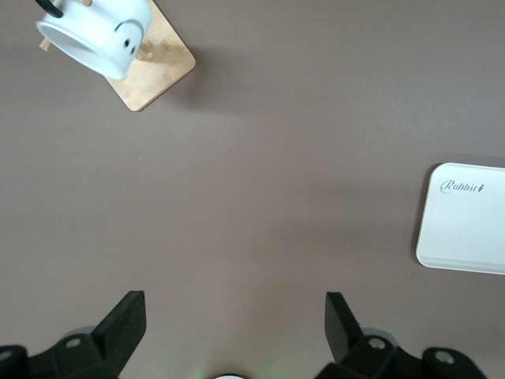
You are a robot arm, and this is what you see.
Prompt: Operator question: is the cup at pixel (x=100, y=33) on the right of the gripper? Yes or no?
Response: no

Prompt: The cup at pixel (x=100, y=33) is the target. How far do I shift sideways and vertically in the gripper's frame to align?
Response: 14.7cm left and 21.0cm up

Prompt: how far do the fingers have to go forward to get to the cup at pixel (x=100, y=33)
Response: approximately 16.2cm

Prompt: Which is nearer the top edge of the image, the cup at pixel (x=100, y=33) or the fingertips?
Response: the cup at pixel (x=100, y=33)

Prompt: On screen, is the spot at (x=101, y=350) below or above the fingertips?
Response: below

